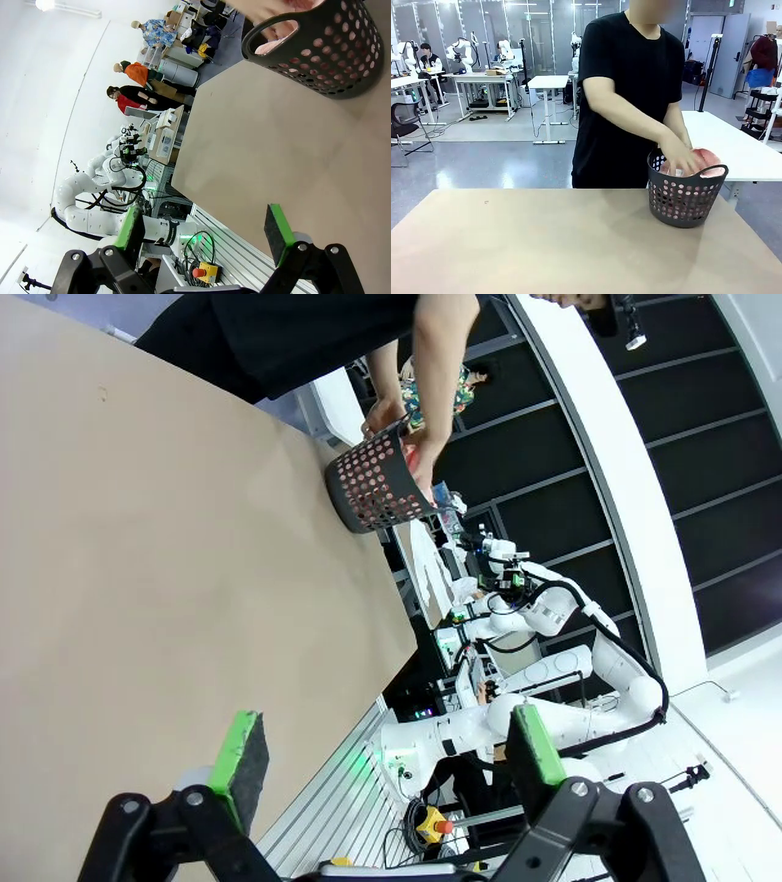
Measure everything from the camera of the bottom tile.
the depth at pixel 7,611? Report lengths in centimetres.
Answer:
Somewhere near 22.8 centimetres.
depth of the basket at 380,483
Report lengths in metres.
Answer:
0.934 metres.
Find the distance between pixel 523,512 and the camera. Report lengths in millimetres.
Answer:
About 4623 millimetres from the camera.
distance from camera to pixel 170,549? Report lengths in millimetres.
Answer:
Looks like 428 millimetres.
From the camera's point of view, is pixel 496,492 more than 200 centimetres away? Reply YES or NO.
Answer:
YES
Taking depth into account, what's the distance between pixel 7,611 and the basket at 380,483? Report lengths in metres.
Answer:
About 0.788 metres.
